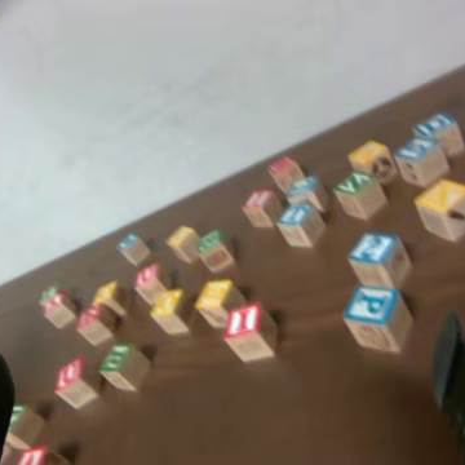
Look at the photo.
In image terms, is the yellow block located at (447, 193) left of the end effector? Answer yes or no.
no
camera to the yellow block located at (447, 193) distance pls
~0.31m
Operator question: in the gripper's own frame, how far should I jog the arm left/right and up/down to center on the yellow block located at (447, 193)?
right by 0.17m, then down by 0.03m
